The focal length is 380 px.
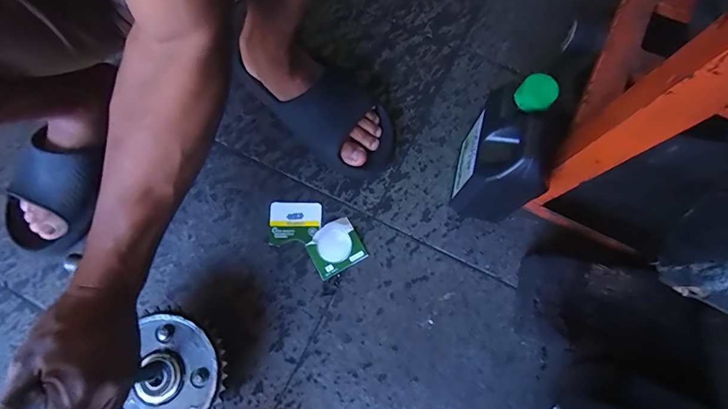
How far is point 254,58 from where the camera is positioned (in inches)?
19.34

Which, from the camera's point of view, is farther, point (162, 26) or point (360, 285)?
point (360, 285)

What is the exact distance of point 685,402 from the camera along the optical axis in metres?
0.371

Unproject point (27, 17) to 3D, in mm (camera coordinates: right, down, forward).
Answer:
(-278, -155, 310)

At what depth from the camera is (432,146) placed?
54.8cm

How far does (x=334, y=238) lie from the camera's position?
50.2 cm

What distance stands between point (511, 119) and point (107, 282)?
0.393 m

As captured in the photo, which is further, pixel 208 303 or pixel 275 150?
pixel 275 150

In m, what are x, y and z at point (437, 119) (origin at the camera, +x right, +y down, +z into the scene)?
(0.106, -0.123, 0.561)

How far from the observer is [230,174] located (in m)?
0.532

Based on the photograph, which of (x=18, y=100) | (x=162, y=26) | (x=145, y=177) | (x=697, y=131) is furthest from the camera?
(x=697, y=131)

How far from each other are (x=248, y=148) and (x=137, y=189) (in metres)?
0.240

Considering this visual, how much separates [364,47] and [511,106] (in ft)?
0.906

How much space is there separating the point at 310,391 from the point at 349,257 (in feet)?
0.548

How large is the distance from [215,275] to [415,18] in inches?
19.05

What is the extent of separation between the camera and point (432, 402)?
0.456 meters

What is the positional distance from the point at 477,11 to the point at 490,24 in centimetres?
3.2

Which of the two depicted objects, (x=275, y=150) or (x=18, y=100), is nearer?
(x=18, y=100)

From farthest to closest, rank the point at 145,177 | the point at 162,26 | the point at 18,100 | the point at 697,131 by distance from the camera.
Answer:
the point at 697,131 > the point at 18,100 > the point at 145,177 > the point at 162,26

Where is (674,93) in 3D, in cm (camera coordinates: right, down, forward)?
(19.4, -6.9, 24.5)

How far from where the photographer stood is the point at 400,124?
559 millimetres

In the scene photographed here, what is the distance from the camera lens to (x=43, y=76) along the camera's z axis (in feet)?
1.162

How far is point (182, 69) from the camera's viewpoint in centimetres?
29.4
